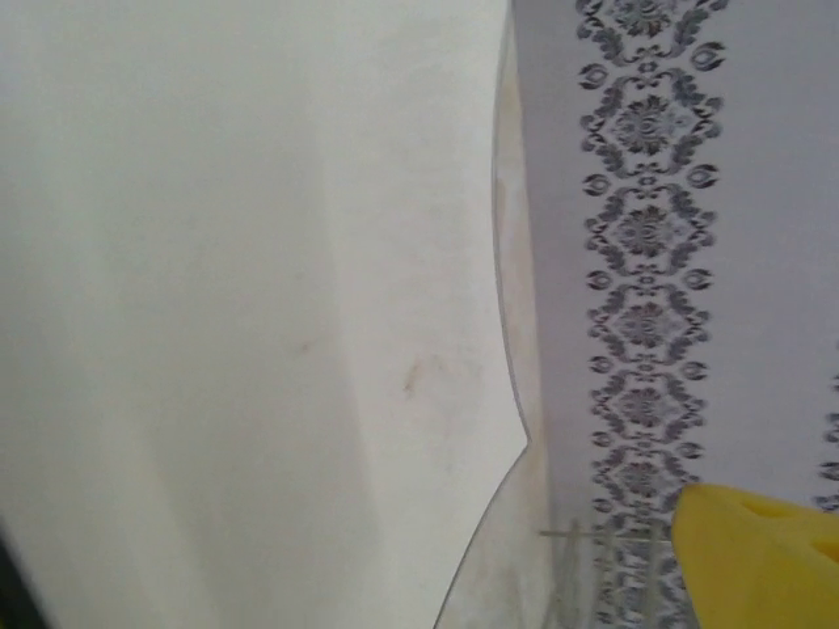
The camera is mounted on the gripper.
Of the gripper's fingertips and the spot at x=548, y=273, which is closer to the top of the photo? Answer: The spot at x=548, y=273 is closer to the top edge than the gripper's fingertips.
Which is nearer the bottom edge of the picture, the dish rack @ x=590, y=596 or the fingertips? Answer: The dish rack @ x=590, y=596 is closer to the bottom edge than the fingertips.
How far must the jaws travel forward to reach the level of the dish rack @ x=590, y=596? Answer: 0.214 meters more.
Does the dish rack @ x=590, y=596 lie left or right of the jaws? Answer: Confirmed: right.
